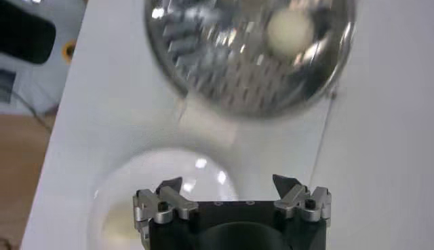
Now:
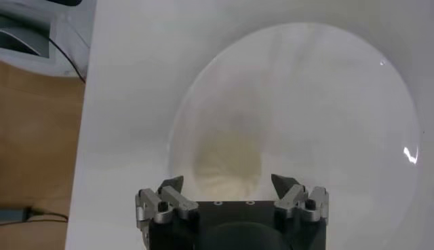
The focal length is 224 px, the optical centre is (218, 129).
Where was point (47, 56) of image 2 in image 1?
[9, 101]
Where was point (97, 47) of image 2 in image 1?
[49, 155]
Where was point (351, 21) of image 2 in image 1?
[206, 142]
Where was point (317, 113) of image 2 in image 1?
[183, 193]
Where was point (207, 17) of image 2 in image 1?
[119, 139]
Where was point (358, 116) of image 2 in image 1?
[208, 195]
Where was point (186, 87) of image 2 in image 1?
[103, 178]
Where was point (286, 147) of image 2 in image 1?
hidden
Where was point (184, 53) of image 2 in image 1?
[103, 159]
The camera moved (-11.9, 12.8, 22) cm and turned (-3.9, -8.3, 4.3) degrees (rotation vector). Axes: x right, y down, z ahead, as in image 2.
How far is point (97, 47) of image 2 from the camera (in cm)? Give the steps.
In image 1: (49, 155)
Lens distortion: small
With the camera's turn undone = (49, 155) rotated by (3.9, 8.3, -4.3) degrees = (98, 148)
Parallax in y = 148 - 47 = 101 px
Pixels from centre = 148 - 129 = 19 px
Depth = (focal length * move down - pixels from centre * move ahead) / parallax = (224 * 12.8 - 19 * 22) / 101 = (2867.2 - 418) / 101 = 2449.2 / 101 = 24.2 cm
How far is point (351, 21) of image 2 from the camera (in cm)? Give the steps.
In image 1: (206, 142)
Lens distortion: small
With the camera's turn undone = (206, 142) rotated by (3.9, 8.3, -4.3) degrees = (239, 126)
Parallax in x = 239 - 351 = -112 px
Pixels from centre = 239 - 218 = 21 px
Depth = (focal length * move right - pixels from centre * move ahead) / parallax = (224 * (-11.9) - 21 * 22) / (-112) = (-2665.6 - 462) / (-112) = -3127.6 / (-112) = 27.9 cm
